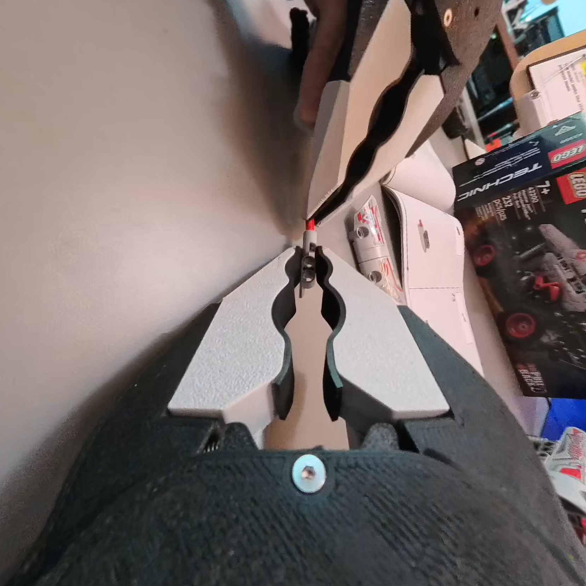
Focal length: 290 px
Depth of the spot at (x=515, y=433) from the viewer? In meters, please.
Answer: Roughly 0.059 m
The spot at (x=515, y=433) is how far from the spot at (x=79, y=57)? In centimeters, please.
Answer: Roughly 18.5 cm
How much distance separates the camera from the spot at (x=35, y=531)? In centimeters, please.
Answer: Roughly 8.5 cm
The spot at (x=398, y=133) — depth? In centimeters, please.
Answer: Roughly 14.4 cm
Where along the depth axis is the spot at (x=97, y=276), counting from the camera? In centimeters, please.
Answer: Roughly 10.3 cm
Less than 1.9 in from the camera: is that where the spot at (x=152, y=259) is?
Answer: Nope
